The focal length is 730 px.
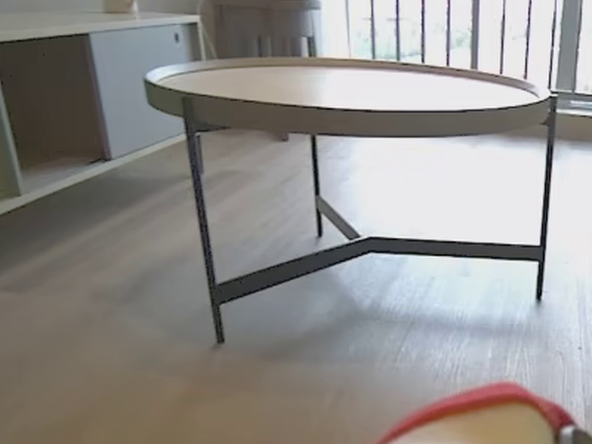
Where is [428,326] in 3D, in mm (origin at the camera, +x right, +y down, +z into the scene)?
(265, 214, 1532)

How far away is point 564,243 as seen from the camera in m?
1.97

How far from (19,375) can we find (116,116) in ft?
3.19

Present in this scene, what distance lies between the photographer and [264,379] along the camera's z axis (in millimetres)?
1375

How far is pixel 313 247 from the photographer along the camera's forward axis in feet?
6.75

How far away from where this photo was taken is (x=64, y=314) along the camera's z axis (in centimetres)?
173.1

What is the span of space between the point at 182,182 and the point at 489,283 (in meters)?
1.29

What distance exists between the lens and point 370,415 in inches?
48.08

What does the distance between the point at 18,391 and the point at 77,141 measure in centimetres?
98.5

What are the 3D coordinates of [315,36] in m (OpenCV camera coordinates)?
(0.110, -0.830, 3.618)

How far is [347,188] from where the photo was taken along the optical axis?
2581mm

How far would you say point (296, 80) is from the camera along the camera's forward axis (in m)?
1.60

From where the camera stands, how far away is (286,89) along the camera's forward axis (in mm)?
1463

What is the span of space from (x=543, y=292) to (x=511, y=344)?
0.989 ft

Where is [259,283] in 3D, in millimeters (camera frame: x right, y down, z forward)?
(-68, 125, 1554)

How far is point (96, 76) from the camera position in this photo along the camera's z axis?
2.19m

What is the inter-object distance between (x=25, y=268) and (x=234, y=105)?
920 mm
